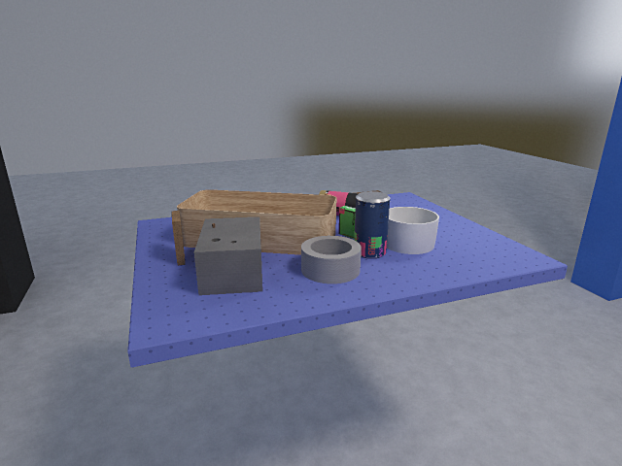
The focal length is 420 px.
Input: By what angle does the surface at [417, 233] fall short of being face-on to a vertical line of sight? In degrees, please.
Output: 89
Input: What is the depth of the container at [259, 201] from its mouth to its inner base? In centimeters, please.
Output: 8.4
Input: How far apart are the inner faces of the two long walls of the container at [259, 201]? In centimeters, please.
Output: 14.6
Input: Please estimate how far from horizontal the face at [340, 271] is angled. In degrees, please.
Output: 90
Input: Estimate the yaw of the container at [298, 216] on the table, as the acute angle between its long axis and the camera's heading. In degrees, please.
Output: 81
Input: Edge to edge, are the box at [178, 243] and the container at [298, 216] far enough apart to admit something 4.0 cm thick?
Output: No.
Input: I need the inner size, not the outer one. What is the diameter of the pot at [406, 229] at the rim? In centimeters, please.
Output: 10.9
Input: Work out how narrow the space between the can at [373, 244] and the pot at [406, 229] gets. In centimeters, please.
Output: 1.0
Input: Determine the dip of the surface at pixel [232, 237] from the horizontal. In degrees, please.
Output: 0
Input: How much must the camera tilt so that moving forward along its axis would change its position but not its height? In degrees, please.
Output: 21
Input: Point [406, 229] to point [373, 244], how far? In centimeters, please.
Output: 7.6
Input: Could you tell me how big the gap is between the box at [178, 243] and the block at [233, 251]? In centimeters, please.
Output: 4.0
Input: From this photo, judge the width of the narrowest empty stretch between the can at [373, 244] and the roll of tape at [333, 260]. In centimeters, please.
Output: 2.8
